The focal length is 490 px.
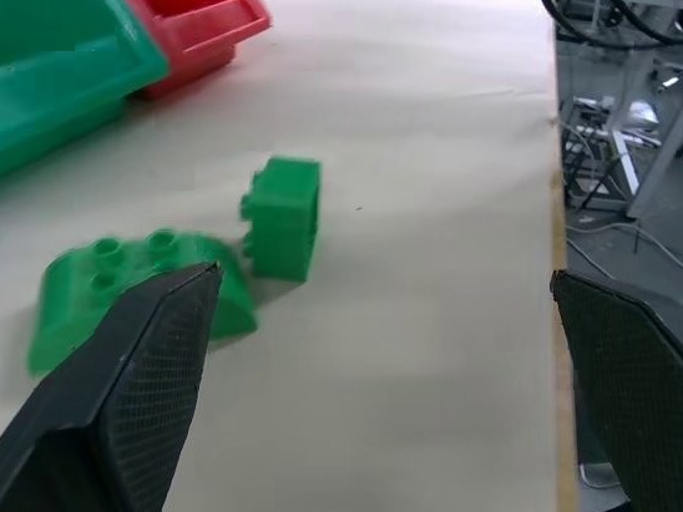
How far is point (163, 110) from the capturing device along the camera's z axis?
0.28m

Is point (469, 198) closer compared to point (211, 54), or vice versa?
point (469, 198)

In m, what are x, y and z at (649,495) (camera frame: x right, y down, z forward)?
(0.044, 0.035, 0.069)

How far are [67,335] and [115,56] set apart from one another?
0.16 m

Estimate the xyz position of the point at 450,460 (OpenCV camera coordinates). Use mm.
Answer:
(27, 51, 122)

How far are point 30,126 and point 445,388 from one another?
0.18m

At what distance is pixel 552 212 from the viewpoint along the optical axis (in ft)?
0.73

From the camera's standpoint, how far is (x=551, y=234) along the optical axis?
8.17 inches

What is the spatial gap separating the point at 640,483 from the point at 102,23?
0.29 m

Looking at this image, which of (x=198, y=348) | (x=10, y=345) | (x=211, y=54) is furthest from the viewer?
(x=211, y=54)

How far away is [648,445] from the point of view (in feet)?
0.23

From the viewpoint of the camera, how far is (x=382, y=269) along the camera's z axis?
0.593 feet

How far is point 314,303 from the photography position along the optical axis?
0.540ft

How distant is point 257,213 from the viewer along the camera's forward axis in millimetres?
156

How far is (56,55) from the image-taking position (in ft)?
0.69

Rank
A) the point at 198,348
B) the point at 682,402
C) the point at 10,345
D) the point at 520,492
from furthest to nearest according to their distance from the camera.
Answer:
1. the point at 10,345
2. the point at 520,492
3. the point at 198,348
4. the point at 682,402

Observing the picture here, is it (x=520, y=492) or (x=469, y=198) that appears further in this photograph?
(x=469, y=198)

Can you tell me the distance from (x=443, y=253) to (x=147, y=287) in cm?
13.2

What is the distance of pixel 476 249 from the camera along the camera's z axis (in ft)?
0.64

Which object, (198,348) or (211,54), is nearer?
(198,348)

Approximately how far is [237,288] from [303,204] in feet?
0.11

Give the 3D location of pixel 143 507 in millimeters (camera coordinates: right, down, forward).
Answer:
(-27, 34, 67)

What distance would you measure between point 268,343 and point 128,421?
87 millimetres
